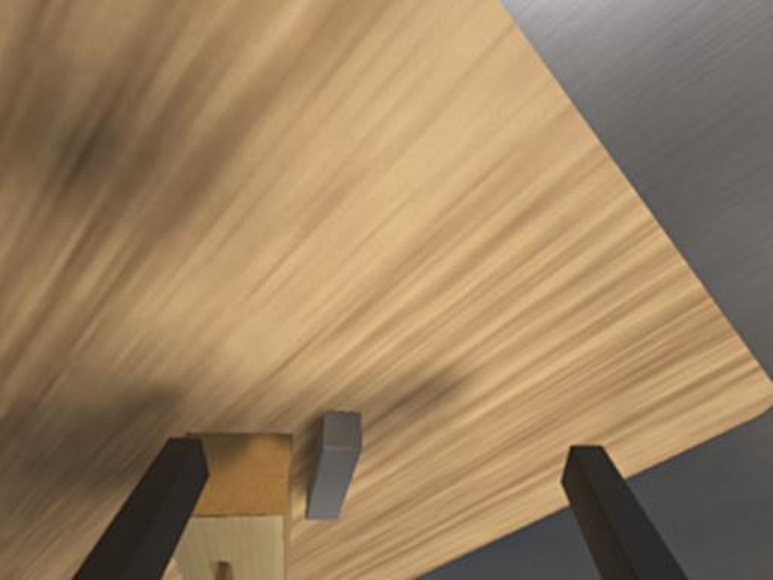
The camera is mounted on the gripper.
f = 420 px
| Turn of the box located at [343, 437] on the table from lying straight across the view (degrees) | 77 deg |
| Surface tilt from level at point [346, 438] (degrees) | 89 deg |
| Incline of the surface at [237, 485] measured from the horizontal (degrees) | 90 deg |
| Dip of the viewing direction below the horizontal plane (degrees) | 52 deg |
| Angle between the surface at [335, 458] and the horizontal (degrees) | 0 deg |
